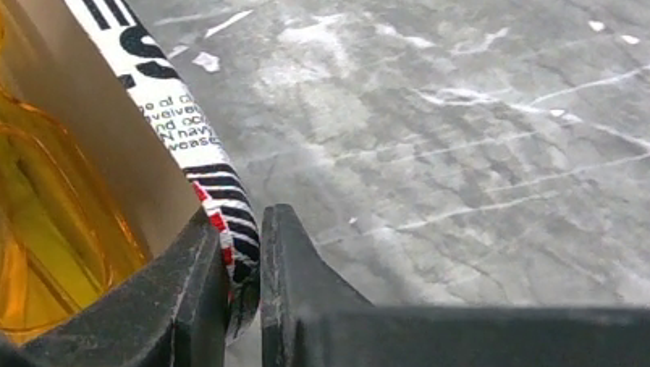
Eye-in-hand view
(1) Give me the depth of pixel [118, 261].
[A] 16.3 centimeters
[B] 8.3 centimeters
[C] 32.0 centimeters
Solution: A
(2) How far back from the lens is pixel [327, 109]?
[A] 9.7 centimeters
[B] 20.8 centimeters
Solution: B
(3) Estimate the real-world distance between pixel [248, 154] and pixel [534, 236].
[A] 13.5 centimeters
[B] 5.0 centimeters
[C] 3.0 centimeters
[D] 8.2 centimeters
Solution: D
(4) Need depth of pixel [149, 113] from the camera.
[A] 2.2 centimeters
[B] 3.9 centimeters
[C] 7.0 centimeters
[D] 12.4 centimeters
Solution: D
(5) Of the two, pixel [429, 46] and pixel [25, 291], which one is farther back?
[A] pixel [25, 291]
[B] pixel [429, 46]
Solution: B
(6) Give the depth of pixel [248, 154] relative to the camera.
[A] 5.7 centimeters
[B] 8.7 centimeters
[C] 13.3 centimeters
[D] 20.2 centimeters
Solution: D
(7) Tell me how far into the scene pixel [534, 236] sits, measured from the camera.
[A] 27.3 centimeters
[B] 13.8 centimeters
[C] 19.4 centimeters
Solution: C
